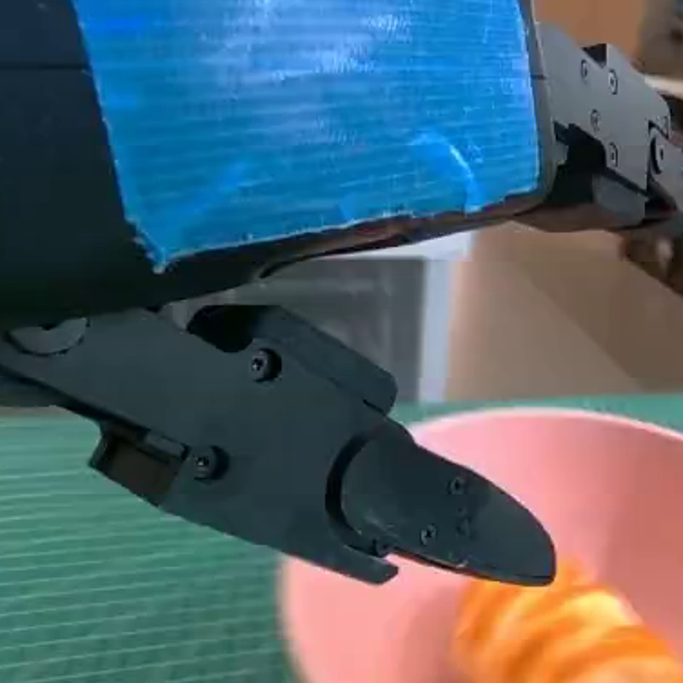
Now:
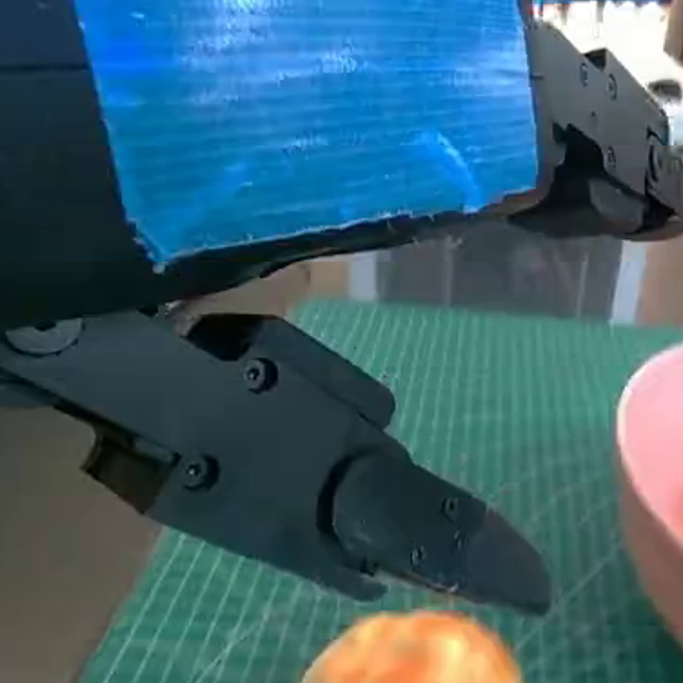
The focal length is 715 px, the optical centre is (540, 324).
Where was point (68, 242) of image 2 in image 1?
on the gripper
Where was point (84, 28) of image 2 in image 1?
on the gripper
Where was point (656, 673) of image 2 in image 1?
out of view
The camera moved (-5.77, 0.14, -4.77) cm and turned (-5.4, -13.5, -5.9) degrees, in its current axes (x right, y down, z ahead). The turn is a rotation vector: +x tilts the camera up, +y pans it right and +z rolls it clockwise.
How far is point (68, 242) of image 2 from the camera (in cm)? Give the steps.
In image 1: it moves with the camera, so can't triangulate
Depth ≈ 5.5 cm
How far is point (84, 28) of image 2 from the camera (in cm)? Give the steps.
In image 1: it moves with the camera, so can't triangulate
Depth ≈ 5.3 cm
